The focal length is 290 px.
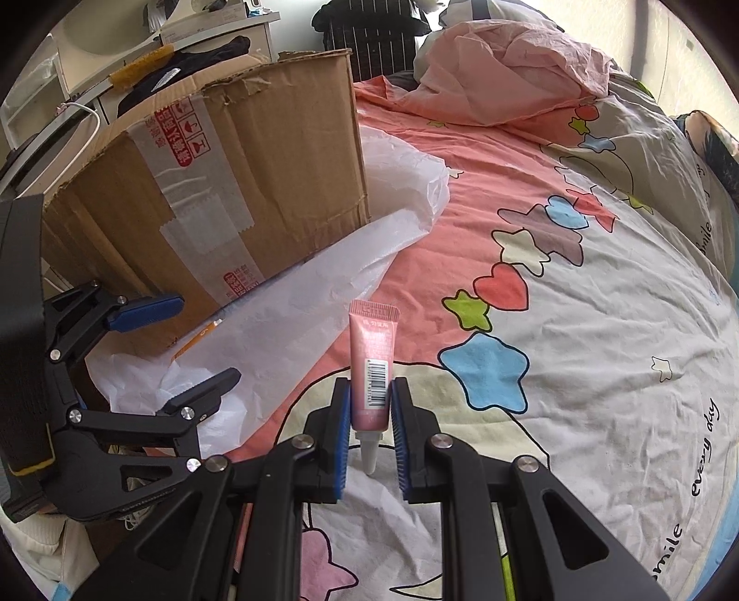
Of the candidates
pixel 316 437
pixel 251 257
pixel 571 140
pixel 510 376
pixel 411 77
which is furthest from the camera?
pixel 411 77

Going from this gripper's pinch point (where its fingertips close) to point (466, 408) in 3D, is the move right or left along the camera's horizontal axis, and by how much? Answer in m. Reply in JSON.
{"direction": "right", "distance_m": 0.059}

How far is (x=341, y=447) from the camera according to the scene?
7.8 cm

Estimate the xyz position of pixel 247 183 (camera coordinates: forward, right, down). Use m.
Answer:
(0.149, -0.075, -0.082)

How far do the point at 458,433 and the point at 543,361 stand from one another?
81mm

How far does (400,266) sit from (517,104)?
1.254 ft

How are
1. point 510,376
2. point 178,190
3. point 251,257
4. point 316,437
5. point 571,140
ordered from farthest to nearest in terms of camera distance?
1. point 571,140
2. point 251,257
3. point 510,376
4. point 178,190
5. point 316,437

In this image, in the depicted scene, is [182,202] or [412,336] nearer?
[182,202]

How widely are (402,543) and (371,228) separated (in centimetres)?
21.3

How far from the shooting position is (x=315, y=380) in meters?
0.183

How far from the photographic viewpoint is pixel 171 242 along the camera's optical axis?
14.1 cm

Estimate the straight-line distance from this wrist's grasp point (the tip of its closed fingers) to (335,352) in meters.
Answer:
0.070

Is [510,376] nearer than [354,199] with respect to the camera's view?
Yes

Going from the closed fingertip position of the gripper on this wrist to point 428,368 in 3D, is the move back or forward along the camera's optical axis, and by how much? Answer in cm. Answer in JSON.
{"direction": "forward", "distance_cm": 5.1}

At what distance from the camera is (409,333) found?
7.71 inches

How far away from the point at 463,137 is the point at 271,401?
1.351 feet

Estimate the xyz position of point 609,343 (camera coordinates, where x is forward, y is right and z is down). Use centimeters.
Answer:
(17.1, 19.7, 2.3)

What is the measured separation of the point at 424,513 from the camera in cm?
13.2

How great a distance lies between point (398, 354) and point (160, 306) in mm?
164

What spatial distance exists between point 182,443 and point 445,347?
0.550ft

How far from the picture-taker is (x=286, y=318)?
17.4cm

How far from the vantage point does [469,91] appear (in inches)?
13.31

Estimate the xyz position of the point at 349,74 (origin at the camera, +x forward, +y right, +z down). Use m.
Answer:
(0.135, -0.013, -0.158)

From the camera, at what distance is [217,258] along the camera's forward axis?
6.86 inches

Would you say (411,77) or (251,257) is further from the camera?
(411,77)

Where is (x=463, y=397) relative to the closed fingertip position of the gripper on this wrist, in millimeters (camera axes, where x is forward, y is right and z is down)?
(38, 57, 15)

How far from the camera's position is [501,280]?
0.690 ft
